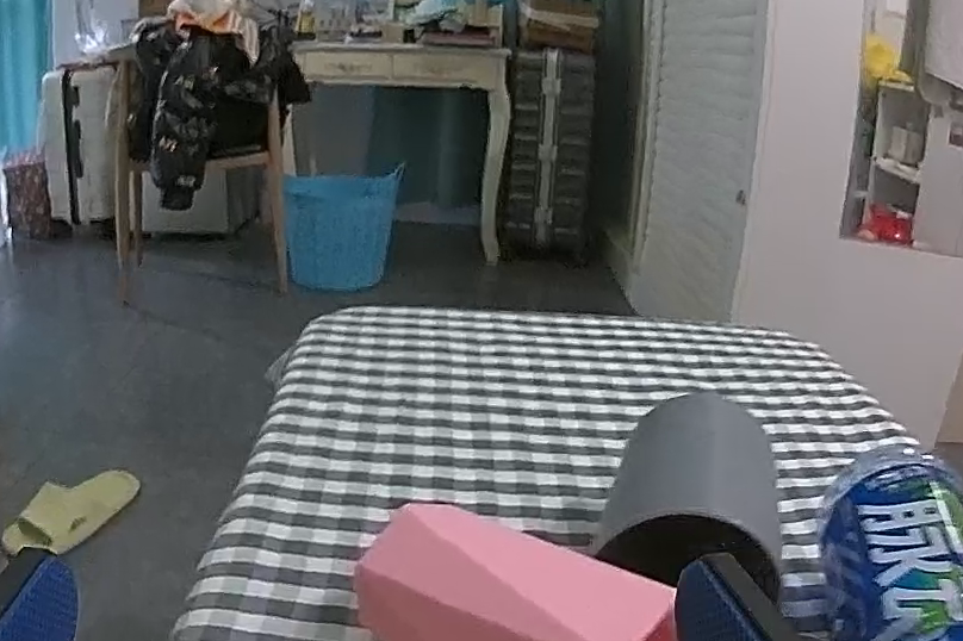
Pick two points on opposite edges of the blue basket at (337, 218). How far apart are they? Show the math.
True span ≈ 29.4 cm
Edge pixels: (288, 235), (391, 228)
Span in the image = sqrt((391 - 288)^2 + (235 - 228)^2) = 103 px
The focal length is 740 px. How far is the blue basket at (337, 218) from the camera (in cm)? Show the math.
Distance = focal length * true span / span in the image = 740 * 29.4 / 103 = 211.2 cm
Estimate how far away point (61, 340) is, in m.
1.75
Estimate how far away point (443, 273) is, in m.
2.25
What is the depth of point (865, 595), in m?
0.20
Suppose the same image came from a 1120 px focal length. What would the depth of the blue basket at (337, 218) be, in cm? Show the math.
Distance = focal length * true span / span in the image = 1120 * 29.4 / 103 = 319.7 cm
